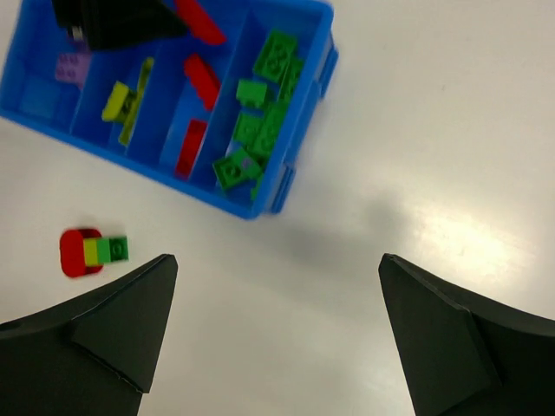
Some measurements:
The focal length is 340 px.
1. Depth-wise, which is further back, the green brick located at (280,47) or the blue tray located at (64,112)?
A: the green brick B: the blue tray
B
2. From end to end, how long is the green brick located at (280,47)?
A: 5.1 cm B: 17.6 cm C: 9.4 cm
A
